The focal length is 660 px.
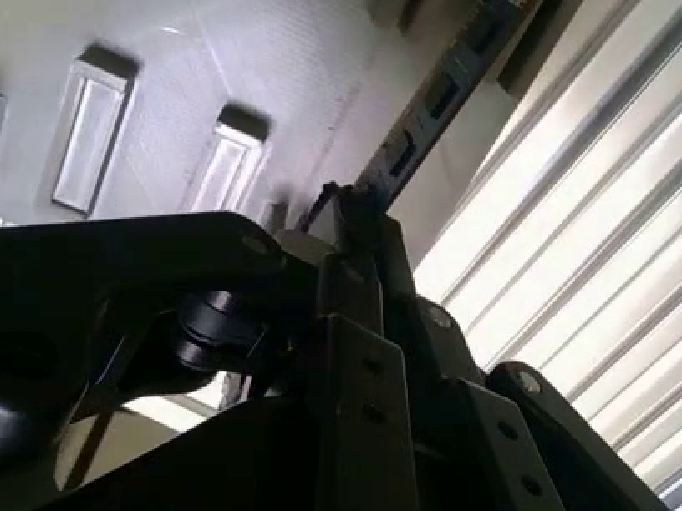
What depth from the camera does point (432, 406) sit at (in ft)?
0.33

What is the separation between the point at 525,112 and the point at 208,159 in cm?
11.1

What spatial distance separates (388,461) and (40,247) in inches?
2.00

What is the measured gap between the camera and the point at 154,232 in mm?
98

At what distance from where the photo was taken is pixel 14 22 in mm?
208

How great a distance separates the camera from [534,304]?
270mm

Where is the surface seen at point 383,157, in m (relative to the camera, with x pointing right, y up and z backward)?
(0.010, 0.024, -0.163)

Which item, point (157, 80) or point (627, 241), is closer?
point (157, 80)

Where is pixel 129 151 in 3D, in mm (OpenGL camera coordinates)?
(-73, 36, -228)

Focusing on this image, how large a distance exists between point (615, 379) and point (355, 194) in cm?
18.8

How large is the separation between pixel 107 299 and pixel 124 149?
0.16m

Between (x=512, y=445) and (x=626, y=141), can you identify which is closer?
(x=512, y=445)

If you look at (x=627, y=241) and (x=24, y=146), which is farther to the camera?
(x=627, y=241)

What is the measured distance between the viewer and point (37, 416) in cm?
6.6

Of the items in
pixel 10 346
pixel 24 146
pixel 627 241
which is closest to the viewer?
pixel 10 346

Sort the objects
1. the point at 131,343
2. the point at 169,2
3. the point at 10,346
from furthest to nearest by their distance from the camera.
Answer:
1. the point at 169,2
2. the point at 131,343
3. the point at 10,346

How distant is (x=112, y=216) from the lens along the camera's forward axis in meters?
0.24

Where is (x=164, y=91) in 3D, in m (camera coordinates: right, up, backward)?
(-0.058, 0.054, -0.219)

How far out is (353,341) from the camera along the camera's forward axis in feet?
0.31

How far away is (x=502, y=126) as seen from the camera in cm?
22.6

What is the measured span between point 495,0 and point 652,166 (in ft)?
0.42

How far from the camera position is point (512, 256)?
259 mm

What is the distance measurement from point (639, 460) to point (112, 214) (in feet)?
0.86
